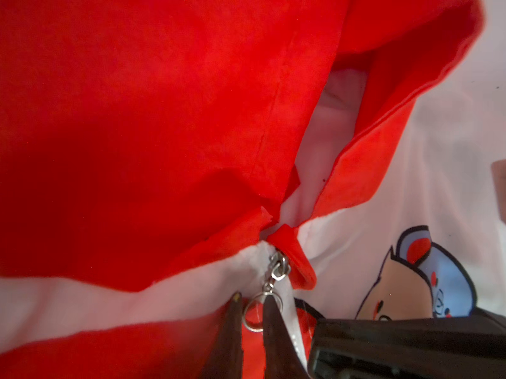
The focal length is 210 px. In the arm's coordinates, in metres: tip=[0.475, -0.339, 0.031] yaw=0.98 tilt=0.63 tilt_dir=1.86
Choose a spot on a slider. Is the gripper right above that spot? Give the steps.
Slider: at (279, 270)
Where the gripper would land: (244, 299)
Offset right in the image: about 0.019 m
Offset up in the image: about 0.010 m
Image right, in the arm's axes = (cos(yaw), sin(yaw)) = (cos(0.98), sin(0.98)) = (0.557, 0.830)
Image up, in the arm's axes = (-sin(yaw), cos(yaw)) = (-0.830, 0.557)
Move = offset right * image right + offset up * image up = 0.019 * (0.557, 0.830) + 0.010 * (-0.830, 0.557) = (0.002, 0.021) m
Goal = tip + move = (0.475, -0.339) + (0.002, 0.021) = (0.477, -0.318) m
Distance to move = sqrt(0.002^2 + 0.021^2) = 0.021 m
Lined up (within 0.02 m)? 0.021 >= 0.02, so no
